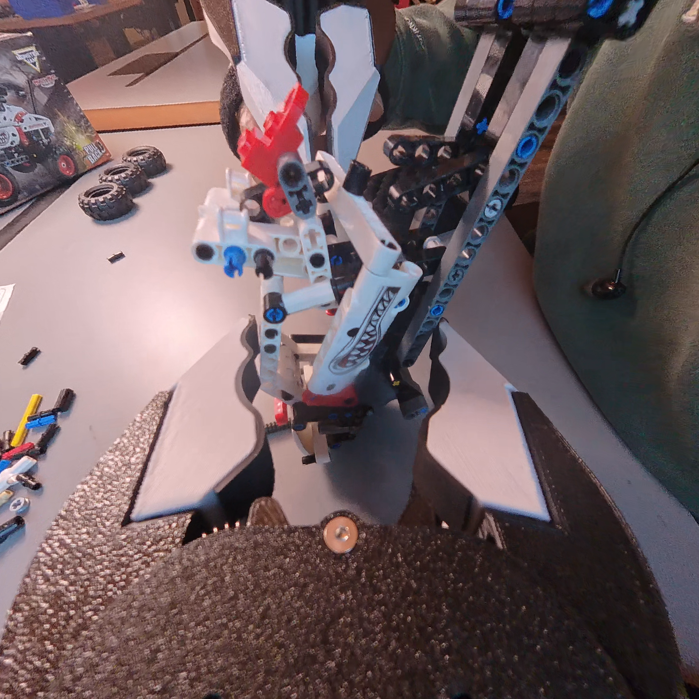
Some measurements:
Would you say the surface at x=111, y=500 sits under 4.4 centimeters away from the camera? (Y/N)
N
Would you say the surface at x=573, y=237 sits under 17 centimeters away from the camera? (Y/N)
N
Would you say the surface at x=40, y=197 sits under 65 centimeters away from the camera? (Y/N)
Y
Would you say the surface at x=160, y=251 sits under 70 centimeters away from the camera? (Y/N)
Y
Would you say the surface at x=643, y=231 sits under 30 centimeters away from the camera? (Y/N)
Y
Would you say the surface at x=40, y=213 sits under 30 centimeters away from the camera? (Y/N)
N
